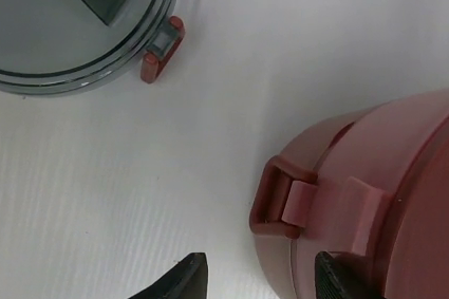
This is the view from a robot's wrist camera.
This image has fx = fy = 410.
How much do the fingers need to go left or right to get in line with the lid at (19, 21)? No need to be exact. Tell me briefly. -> Around 12 centimetres left.
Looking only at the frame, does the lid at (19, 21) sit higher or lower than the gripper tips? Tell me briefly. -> In the frame, the lid at (19, 21) appears higher than the gripper tips.
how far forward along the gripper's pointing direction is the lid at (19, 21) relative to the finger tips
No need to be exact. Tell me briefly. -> About 13 centimetres, forward only.
